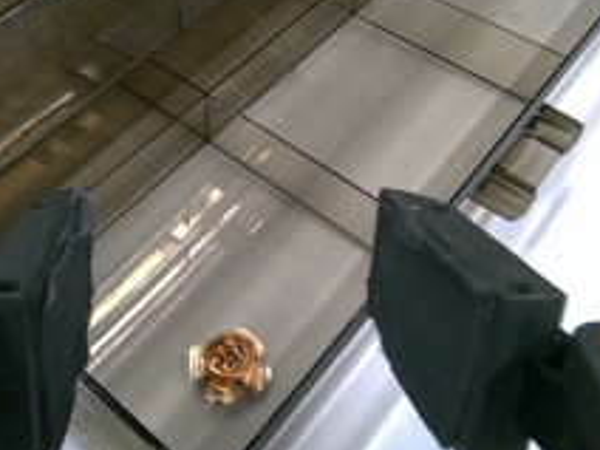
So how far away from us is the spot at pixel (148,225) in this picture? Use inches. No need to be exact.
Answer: 6 in
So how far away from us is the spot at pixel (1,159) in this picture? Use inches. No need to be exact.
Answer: 5 in
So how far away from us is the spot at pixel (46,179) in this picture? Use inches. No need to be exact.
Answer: 6 in
